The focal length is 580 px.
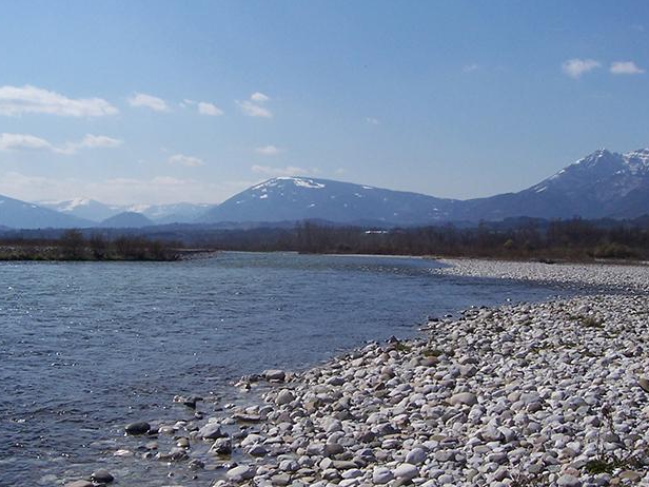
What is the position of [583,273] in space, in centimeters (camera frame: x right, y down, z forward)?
(2830, 336, 6282)

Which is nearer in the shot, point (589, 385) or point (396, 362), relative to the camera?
point (589, 385)

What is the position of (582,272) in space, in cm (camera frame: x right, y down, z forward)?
(2895, 333, 6452)

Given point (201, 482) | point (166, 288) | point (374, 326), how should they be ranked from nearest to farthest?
point (201, 482)
point (374, 326)
point (166, 288)

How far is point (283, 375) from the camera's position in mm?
15196

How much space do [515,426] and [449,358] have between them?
671 cm

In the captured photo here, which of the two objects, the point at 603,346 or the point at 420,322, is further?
the point at 420,322

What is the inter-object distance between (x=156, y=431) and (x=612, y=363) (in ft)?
35.8

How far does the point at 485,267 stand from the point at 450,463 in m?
73.3

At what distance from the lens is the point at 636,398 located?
34.3 feet

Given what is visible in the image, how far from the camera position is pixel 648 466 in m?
7.53

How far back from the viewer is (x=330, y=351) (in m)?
19.3

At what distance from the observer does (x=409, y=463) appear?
8.57m

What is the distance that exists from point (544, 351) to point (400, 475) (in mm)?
10112

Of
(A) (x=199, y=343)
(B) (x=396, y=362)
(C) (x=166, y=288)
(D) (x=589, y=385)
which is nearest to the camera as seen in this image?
(D) (x=589, y=385)

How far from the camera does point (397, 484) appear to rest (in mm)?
7848

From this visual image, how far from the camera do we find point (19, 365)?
16.4 meters

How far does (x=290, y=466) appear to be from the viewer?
8.91 metres

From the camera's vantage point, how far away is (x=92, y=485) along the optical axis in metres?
8.18

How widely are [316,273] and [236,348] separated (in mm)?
45869

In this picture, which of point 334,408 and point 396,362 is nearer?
point 334,408

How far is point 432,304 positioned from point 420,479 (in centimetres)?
2705

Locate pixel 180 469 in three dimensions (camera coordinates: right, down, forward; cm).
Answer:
(-225, 355, 907)
